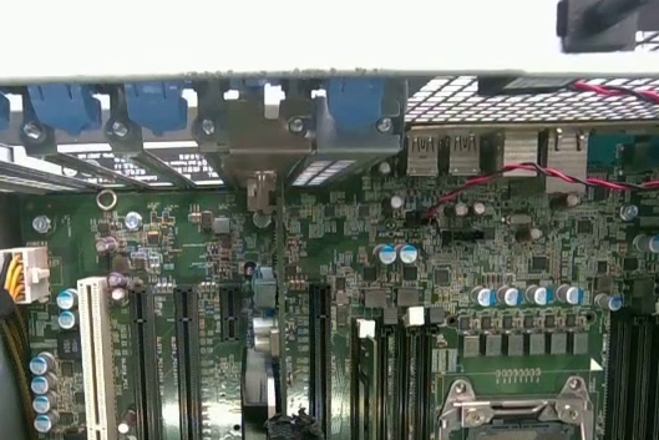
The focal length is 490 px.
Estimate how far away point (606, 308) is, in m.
0.228
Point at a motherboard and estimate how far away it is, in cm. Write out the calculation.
Location: (431, 322)
Edges: (29, 317), (610, 339)
Size in pixels = sqrt((610 - 29)^2 + (339 - 317)^2) = 581 px
True size: about 27.4 cm
Depth = focal length * true size / size in pixels = 490 * 27.4 / 581 = 23.1 cm
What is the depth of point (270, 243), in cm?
22.5
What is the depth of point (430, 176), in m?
0.220
